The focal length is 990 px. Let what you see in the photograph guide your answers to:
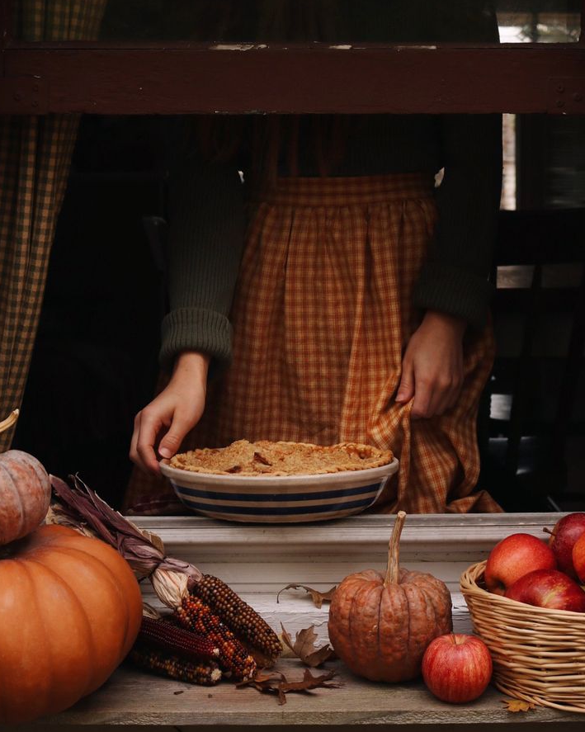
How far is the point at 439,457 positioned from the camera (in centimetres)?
205

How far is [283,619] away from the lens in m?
1.77

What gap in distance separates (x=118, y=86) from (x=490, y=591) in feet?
3.38

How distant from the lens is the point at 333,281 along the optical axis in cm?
211

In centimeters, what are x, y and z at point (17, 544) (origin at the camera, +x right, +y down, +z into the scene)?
(-42, 27, 153)

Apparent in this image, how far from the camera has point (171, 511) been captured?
6.51ft

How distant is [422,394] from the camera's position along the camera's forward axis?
198cm

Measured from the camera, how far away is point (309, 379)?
212cm

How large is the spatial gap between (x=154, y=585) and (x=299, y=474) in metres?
0.31

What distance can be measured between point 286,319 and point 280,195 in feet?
0.88

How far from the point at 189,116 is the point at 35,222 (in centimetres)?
49

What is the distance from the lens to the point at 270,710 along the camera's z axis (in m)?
1.44

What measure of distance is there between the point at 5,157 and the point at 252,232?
0.57 m

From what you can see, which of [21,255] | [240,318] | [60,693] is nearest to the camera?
[60,693]

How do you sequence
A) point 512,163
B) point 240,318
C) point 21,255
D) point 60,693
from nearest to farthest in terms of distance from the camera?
point 60,693 → point 21,255 → point 240,318 → point 512,163

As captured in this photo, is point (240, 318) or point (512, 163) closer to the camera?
point (240, 318)

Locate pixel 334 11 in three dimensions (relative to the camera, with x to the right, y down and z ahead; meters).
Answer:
(0.07, -0.61, 1.69)

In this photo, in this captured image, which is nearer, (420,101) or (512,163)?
(420,101)

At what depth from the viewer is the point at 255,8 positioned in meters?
1.68

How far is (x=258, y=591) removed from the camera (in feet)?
6.06

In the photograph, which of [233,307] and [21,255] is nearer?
[21,255]

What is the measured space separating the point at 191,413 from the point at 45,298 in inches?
117

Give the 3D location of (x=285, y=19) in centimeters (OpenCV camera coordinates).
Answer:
(-1, -59, 168)
